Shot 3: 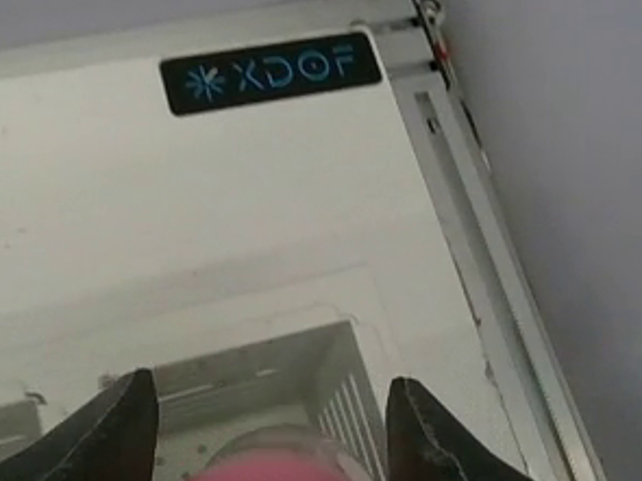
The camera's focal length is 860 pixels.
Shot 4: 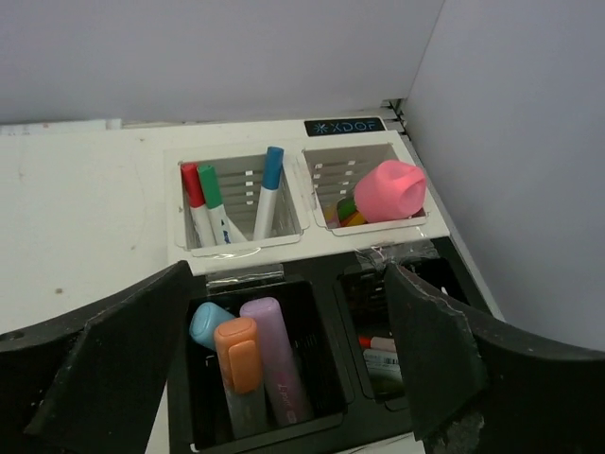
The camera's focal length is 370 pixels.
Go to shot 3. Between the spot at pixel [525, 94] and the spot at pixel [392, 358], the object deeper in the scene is the spot at pixel [525, 94].
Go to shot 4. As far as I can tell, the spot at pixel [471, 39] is 41.5 cm from the camera.
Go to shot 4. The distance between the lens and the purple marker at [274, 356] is 21.8 cm.
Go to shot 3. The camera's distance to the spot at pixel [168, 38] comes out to 46.2 cm.
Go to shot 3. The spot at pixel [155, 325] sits 24.4 cm from the camera.
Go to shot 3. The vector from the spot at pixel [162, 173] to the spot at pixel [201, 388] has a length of 16.2 cm.
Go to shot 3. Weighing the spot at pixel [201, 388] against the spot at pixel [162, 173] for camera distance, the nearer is the spot at pixel [201, 388].
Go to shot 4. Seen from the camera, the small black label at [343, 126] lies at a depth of 50.9 cm.
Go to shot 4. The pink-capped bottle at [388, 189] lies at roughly 24.3 cm from the camera.
